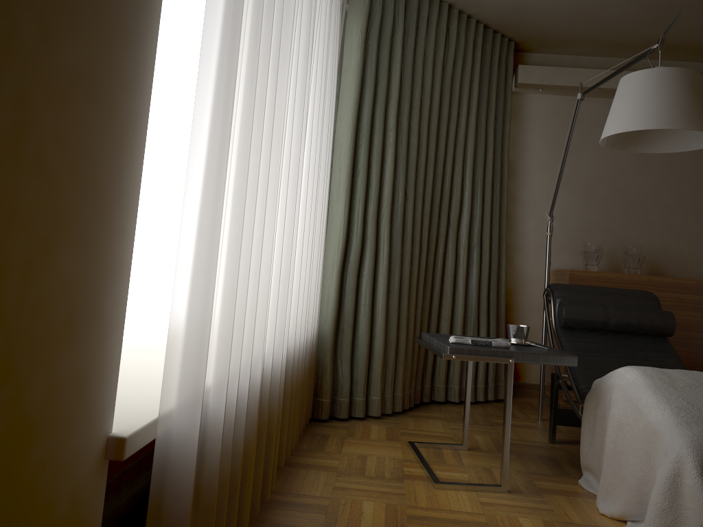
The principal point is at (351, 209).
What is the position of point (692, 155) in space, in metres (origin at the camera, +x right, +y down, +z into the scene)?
(2.43, -0.38, 4.32)

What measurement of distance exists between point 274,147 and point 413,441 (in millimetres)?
1739

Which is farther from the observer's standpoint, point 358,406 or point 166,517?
point 358,406

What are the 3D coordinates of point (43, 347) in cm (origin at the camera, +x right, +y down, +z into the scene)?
(-40, 18, 78)

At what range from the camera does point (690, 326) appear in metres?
3.78

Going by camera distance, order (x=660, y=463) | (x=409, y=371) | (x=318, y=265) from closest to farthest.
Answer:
(x=660, y=463) → (x=318, y=265) → (x=409, y=371)

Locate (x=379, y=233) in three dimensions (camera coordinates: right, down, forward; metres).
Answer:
(0.15, 0.14, 3.34)

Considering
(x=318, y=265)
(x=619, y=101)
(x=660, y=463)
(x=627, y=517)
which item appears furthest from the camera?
(x=318, y=265)

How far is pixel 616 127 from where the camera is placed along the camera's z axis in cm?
246

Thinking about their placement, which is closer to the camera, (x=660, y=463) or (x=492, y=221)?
(x=660, y=463)

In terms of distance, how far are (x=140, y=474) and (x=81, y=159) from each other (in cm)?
157

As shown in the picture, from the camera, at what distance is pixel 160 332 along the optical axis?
7.74 ft

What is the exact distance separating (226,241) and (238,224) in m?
0.05

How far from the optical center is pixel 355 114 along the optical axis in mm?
3217

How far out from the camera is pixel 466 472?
2466mm

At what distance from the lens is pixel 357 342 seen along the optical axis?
10.6ft

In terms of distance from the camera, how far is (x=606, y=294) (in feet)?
10.8

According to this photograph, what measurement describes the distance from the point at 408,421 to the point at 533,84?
2427 mm

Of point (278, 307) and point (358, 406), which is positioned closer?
point (278, 307)

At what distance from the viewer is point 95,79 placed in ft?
2.83

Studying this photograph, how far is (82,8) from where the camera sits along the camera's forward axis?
2.68 ft

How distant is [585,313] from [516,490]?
111 centimetres

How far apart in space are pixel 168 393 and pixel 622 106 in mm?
2150
